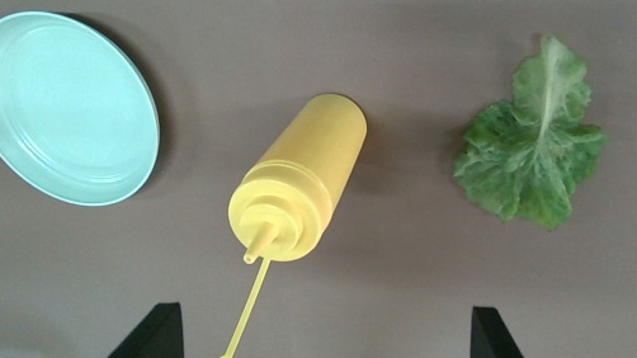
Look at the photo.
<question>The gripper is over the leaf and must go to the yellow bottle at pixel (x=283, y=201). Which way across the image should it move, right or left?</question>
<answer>Left</answer>
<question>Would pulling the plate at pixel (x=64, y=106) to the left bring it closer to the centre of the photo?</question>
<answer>No</answer>
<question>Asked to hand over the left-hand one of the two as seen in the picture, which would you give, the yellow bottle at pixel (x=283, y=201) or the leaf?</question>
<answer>The yellow bottle</answer>
